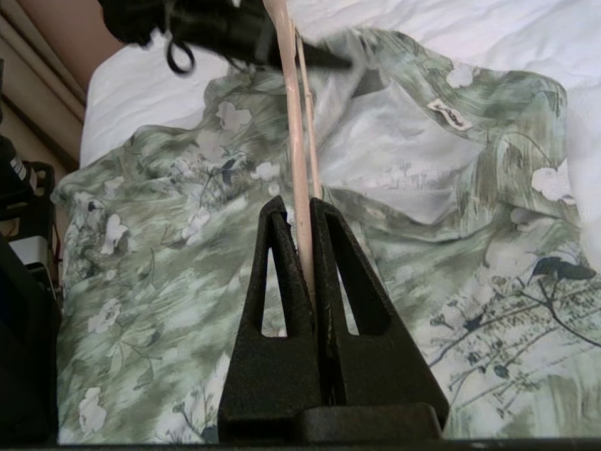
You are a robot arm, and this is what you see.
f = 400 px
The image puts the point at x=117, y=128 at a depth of 650 millimetres.
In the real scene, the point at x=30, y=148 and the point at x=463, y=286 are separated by 1431 millimetres, point to point.
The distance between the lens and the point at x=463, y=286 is 297 millimetres.
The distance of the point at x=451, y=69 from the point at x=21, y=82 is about 1302 millimetres.
